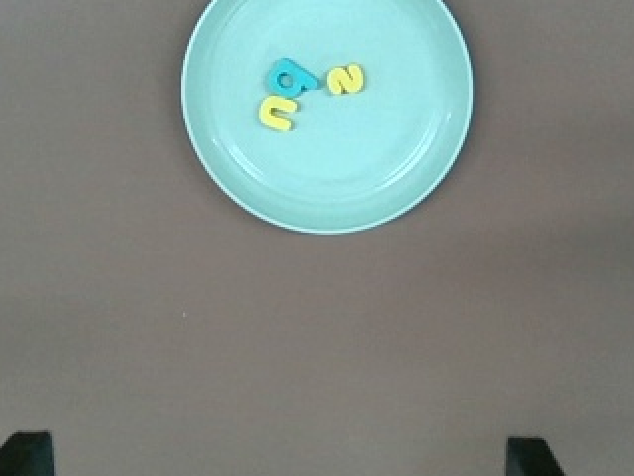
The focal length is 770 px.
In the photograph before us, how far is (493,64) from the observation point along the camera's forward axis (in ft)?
1.748

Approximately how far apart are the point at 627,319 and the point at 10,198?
0.477m

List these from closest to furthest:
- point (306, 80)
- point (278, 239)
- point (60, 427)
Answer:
point (306, 80) < point (278, 239) < point (60, 427)

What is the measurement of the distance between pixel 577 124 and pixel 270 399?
31.8cm

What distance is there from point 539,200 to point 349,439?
24.6 cm

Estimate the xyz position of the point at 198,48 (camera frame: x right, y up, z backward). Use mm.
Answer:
(-80, 128, -515)

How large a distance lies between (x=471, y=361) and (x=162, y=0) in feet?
1.172

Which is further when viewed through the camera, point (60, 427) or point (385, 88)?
point (60, 427)

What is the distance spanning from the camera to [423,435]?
63.6 centimetres

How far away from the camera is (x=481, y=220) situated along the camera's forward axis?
1.877ft

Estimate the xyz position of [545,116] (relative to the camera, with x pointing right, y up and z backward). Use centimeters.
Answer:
(16.4, 8.7, -54.4)

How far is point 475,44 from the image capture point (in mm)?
529

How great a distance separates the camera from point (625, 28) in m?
0.521

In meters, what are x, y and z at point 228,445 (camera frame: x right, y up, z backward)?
(-0.072, -0.167, -0.644)

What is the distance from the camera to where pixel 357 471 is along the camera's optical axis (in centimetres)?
64.9

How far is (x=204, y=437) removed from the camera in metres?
0.642

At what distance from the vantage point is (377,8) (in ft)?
1.692

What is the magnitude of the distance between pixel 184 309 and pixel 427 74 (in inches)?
10.11

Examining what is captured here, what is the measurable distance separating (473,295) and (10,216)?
0.354 m

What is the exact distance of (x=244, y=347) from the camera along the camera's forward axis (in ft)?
2.012

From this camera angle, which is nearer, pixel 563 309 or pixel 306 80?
pixel 306 80

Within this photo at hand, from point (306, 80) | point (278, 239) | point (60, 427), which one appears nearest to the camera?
point (306, 80)

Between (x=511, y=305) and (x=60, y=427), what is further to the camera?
(x=60, y=427)
